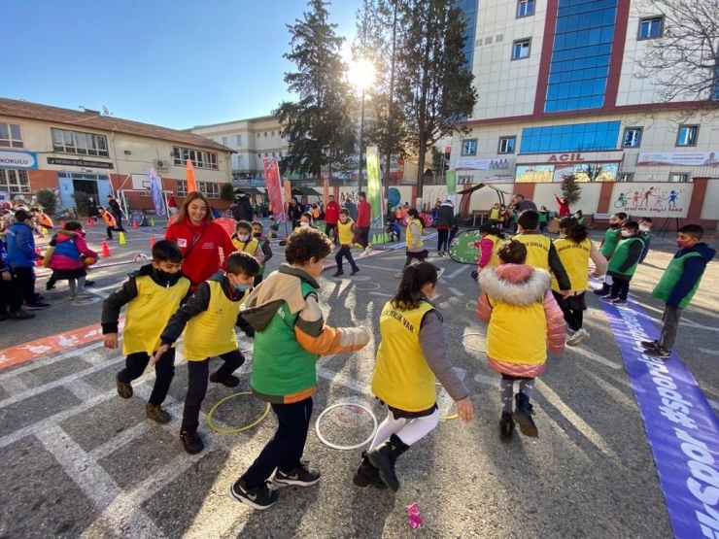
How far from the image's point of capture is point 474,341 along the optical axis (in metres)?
4.76

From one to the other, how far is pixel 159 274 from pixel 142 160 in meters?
34.9

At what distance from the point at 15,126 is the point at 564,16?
43427 millimetres

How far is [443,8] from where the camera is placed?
20625 millimetres

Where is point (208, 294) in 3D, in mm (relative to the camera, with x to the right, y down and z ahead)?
(-1171, 196, 2543)

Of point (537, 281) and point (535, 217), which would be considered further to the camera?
point (535, 217)

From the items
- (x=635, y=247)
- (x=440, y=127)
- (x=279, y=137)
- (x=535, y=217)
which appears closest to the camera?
(x=535, y=217)

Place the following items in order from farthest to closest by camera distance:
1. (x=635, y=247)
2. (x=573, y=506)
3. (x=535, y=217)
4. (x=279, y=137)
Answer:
(x=279, y=137)
(x=635, y=247)
(x=535, y=217)
(x=573, y=506)

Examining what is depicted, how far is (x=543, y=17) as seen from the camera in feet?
92.2

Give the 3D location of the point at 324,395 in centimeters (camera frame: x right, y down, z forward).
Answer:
(-37, 131, 339)

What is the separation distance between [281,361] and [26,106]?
38469mm

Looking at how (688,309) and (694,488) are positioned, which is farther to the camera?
(688,309)

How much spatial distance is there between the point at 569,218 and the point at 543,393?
2512 mm

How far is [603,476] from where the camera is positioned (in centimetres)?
246

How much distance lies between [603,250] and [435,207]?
17.9 meters

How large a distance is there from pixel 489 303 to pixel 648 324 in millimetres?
4526

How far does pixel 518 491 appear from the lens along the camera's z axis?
2.29m

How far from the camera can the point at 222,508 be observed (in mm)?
2129

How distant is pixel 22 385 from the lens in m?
3.51

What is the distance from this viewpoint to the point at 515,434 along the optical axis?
2875mm

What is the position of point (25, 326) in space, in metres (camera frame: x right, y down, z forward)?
(-5.16, 0.89, 5.07)

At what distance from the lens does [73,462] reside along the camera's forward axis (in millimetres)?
2469

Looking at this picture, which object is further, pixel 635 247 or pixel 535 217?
pixel 635 247
